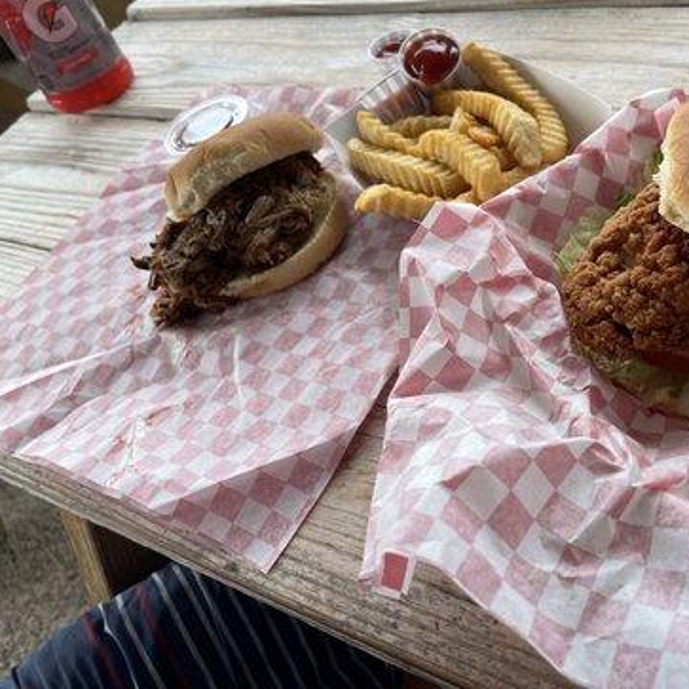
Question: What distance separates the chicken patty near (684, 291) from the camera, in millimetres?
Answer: 539 millimetres

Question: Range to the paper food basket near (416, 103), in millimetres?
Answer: 720 millimetres

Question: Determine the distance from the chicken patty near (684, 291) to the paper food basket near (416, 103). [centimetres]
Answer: 23.9 centimetres

